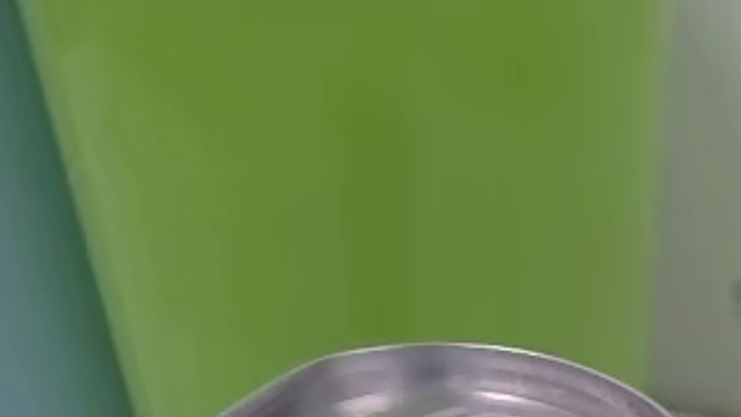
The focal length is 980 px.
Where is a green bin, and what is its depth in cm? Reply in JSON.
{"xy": [275, 60], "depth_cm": 17.9}
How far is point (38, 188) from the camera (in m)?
0.29
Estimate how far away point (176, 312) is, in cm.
21.9
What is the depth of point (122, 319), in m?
0.24
